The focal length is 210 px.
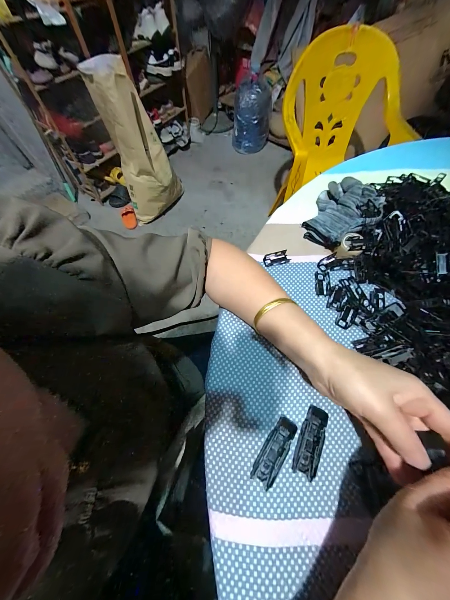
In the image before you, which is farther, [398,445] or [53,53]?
[53,53]

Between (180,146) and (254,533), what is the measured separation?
2454 mm

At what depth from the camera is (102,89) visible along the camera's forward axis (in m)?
1.027

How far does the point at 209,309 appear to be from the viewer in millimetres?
1164

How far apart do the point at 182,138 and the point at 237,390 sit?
7.469 feet

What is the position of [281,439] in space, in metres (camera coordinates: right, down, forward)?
(0.062, 0.153, 0.233)

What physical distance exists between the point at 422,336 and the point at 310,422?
171mm

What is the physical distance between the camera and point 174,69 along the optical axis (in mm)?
1573

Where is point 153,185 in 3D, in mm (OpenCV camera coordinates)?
(-446, -712, 1330)

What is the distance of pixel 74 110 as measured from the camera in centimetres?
122.1

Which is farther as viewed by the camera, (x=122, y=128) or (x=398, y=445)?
(x=122, y=128)

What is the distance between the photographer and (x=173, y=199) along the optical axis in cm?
173.1

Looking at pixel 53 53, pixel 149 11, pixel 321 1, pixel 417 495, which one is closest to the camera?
pixel 417 495

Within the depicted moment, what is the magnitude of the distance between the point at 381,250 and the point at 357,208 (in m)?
0.089

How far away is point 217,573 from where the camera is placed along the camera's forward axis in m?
0.191

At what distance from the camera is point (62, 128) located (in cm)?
129.7

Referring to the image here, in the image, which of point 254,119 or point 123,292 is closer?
point 123,292

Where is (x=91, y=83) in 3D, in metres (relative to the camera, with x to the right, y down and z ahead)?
(-0.663, -1.072, 1.071)

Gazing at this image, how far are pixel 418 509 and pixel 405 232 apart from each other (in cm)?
31.2

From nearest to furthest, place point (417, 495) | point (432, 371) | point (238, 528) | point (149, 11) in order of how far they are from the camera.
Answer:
point (417, 495)
point (238, 528)
point (432, 371)
point (149, 11)

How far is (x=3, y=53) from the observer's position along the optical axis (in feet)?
3.545

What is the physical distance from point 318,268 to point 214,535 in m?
0.341

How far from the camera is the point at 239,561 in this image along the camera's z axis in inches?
7.60
